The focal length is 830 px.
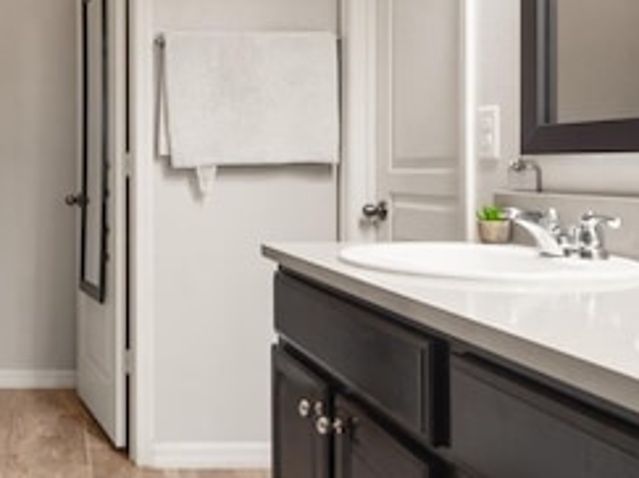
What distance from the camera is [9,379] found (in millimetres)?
3638

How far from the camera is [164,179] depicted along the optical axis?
273 cm

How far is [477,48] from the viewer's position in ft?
6.59

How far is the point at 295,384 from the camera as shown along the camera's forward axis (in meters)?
1.65

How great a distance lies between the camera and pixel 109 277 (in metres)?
2.94

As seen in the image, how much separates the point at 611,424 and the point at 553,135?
1.03 metres

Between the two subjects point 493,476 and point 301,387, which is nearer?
point 493,476

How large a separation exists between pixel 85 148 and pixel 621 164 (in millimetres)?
2292

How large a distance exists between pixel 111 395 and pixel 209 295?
55 cm

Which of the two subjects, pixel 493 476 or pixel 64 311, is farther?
pixel 64 311

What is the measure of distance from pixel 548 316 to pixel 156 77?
6.49ft

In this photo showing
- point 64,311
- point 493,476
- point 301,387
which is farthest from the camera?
point 64,311

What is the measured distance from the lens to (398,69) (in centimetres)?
257

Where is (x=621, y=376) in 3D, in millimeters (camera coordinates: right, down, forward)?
(223, 102, 721)

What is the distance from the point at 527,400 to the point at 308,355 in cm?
72

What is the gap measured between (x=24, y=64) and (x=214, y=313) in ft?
5.30

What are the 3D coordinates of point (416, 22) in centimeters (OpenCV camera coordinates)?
(26, -62, 241)

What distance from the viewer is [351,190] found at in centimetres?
278

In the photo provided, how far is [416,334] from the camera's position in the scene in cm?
114

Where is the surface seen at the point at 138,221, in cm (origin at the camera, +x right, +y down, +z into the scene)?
(-61, -6, 270)

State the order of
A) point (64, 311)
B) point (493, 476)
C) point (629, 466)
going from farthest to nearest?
point (64, 311)
point (493, 476)
point (629, 466)

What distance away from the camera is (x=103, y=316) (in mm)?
3039
